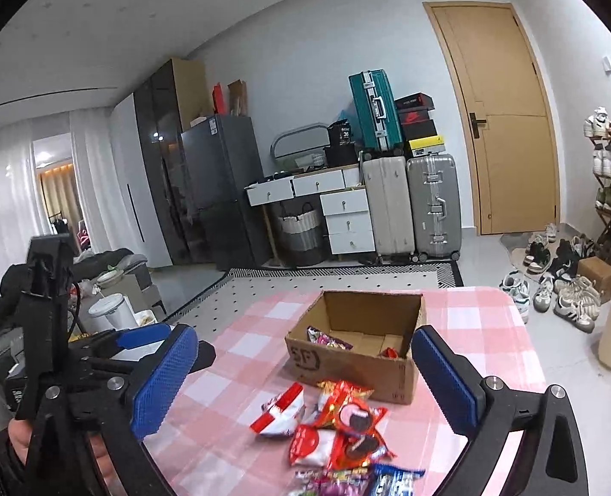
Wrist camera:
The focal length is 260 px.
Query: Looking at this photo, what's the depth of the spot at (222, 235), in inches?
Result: Close to 110.9 inches.
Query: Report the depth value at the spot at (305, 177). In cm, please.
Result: Around 227.6 centimetres.
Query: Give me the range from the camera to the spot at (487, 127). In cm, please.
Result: That's 189.3 centimetres.
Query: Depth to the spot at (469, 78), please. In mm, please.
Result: 1774 millimetres or so.
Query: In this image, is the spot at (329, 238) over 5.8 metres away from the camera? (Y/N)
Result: N
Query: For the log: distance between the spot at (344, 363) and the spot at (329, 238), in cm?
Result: approx 206.2 centimetres
